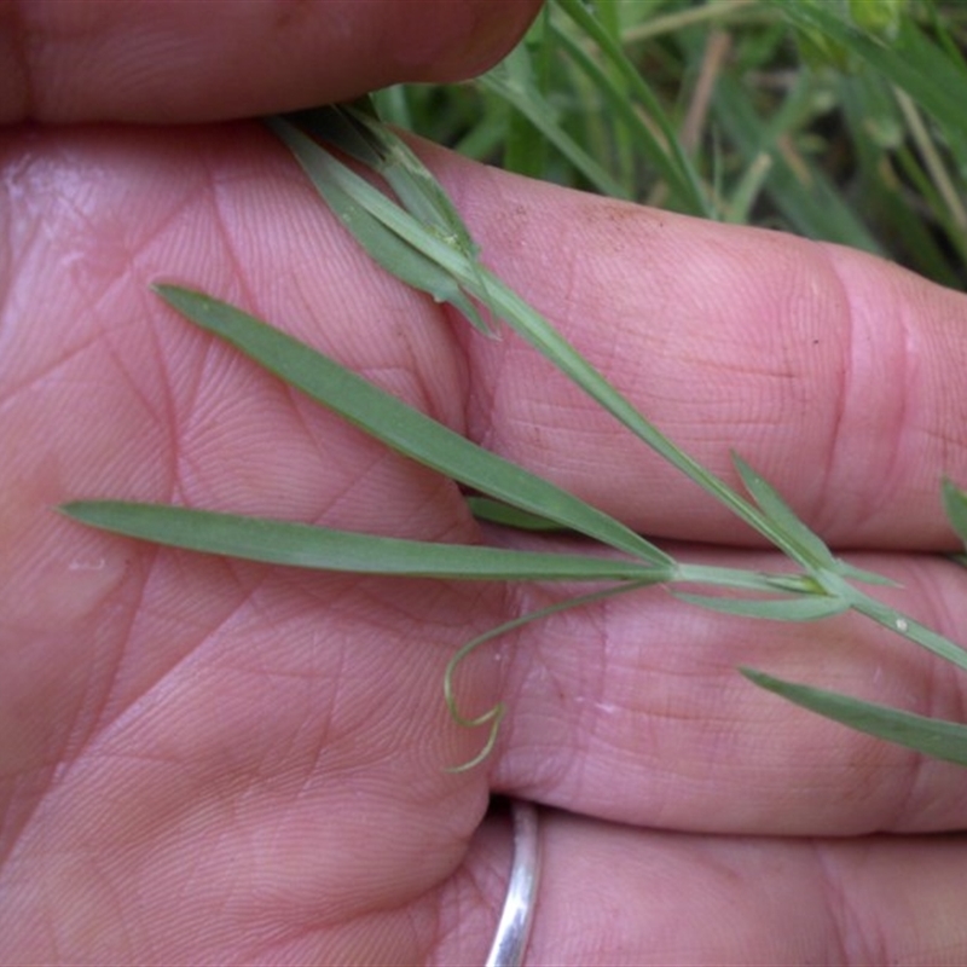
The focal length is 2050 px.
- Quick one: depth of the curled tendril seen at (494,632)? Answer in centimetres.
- 16 centimetres
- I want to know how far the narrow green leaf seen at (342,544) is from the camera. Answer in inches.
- 6 inches
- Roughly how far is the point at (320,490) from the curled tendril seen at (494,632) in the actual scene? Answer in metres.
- 0.02 metres
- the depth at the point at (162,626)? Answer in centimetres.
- 16 centimetres
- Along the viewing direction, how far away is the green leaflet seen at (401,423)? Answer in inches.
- 6 inches
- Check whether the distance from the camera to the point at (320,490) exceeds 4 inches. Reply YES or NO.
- YES
